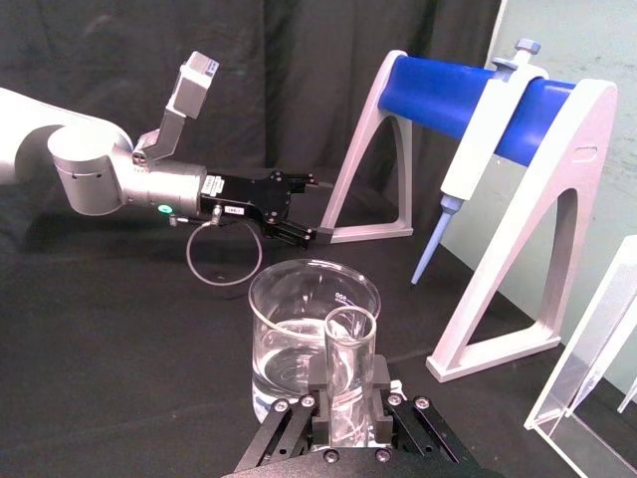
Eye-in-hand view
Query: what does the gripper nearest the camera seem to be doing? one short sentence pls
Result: It seems to be holding a clear glass tube by a beaker of clear liquid, probably for a liquid-handling task.
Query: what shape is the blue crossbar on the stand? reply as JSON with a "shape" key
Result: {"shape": "cylinder"}
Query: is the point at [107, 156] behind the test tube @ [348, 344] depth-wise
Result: Yes
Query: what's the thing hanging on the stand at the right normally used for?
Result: measuring and transferring small liquid volumes
